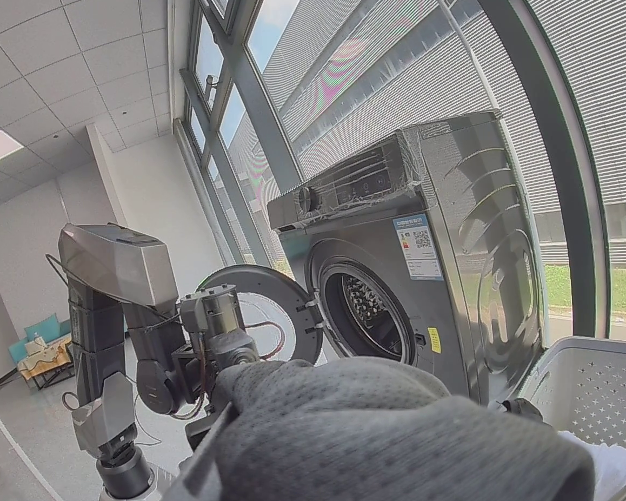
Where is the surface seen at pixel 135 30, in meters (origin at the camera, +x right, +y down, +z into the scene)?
(-1.584, -2.084, 1.848)

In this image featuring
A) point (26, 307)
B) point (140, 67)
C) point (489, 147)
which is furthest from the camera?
point (26, 307)

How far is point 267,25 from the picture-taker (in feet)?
4.41

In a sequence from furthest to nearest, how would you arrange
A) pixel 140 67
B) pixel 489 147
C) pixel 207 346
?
pixel 140 67, pixel 489 147, pixel 207 346

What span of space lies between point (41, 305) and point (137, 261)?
561.4 centimetres

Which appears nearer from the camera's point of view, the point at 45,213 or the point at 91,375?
the point at 91,375

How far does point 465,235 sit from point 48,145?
465.0cm

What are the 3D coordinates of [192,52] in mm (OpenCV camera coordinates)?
(-1276, -2213, 2503)

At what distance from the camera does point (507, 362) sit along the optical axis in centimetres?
52.2

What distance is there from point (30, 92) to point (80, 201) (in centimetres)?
247.5

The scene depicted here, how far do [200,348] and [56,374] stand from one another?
491.6 centimetres

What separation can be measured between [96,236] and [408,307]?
0.52 meters

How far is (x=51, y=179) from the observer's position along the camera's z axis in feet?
11.44

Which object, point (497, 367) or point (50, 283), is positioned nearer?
point (497, 367)

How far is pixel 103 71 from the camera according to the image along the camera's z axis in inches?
83.51

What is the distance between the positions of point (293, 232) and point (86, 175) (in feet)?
16.22

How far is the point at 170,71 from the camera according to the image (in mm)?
2705

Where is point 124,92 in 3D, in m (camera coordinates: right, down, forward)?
(-2.270, -1.959, 2.667)

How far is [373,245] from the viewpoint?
1.791 feet

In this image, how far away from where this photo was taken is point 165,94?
319.1cm

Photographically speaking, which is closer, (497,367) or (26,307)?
(497,367)

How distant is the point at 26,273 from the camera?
3345 millimetres

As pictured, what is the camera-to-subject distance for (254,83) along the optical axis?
1.66 metres
